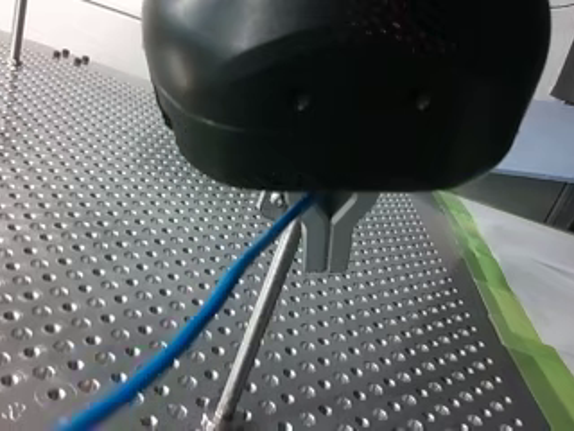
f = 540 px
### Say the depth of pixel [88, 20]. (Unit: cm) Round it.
121

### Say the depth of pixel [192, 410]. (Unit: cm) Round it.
24

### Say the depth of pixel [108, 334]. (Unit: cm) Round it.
27

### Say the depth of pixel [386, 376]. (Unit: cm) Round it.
32

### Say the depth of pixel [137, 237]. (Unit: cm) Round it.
37

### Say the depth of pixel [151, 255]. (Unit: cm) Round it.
36

